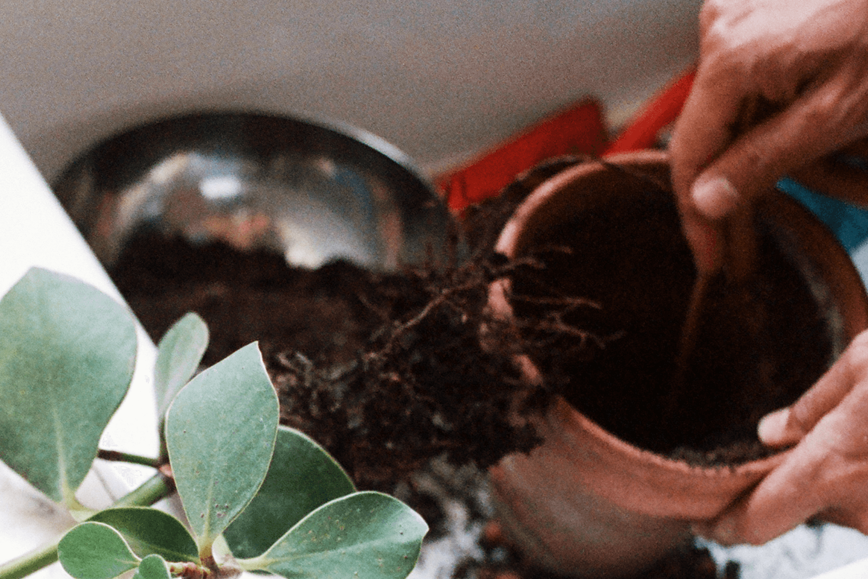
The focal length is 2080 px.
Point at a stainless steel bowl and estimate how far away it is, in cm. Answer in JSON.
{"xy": [257, 189], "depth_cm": 103.2}
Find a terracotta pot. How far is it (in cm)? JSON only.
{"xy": [604, 470], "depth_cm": 85.0}
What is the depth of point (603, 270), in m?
0.937
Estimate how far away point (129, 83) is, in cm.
101.3
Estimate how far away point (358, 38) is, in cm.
105.8
